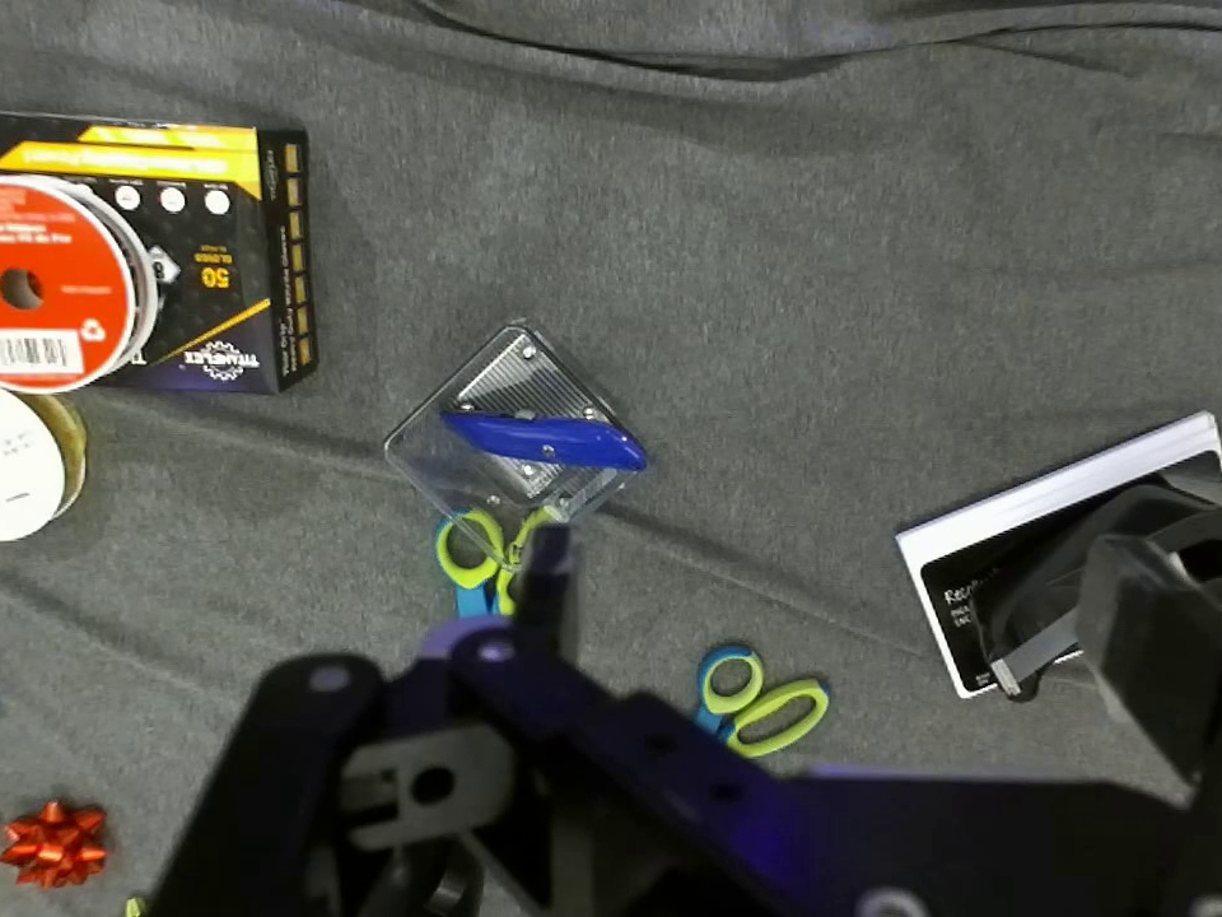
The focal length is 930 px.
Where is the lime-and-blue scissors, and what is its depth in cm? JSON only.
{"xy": [732, 711], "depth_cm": 60.7}
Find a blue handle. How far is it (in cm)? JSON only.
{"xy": [561, 441], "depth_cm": 52.0}
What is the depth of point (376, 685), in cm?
10.7
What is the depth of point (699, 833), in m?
0.079
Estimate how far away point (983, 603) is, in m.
0.548
